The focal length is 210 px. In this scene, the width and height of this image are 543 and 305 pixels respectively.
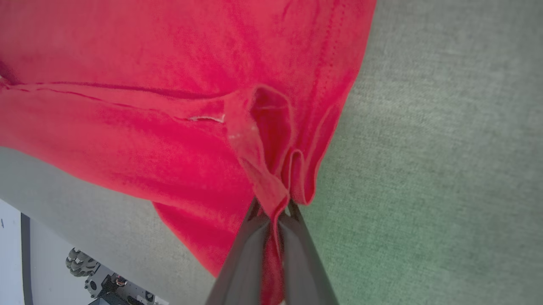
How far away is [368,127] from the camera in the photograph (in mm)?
96

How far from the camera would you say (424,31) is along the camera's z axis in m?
0.086

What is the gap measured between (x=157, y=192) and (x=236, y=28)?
0.107 m

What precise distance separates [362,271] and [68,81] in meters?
0.223

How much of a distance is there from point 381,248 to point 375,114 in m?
0.064

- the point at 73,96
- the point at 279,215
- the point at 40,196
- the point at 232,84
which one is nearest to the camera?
the point at 279,215

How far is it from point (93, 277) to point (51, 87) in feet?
1.910

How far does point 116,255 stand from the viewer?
0.165m

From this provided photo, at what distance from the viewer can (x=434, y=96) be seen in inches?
3.46

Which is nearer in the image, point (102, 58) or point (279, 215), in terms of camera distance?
point (279, 215)

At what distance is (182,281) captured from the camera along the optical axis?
145mm

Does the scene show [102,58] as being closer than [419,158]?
No

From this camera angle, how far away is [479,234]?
0.286 feet

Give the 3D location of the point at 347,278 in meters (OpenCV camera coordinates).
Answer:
(0.040, 0.065, 0.106)

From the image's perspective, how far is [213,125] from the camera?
0.113 metres

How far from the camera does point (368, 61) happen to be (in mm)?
93

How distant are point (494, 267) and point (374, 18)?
122 mm

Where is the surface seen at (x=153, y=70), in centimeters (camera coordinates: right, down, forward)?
(-6.8, -4.8, 12.1)

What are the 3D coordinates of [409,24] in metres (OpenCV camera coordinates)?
(0.060, -0.055, 0.087)

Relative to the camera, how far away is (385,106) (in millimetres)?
93

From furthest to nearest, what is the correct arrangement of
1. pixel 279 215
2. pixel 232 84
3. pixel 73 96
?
pixel 73 96
pixel 232 84
pixel 279 215

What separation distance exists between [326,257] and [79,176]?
18.8 cm
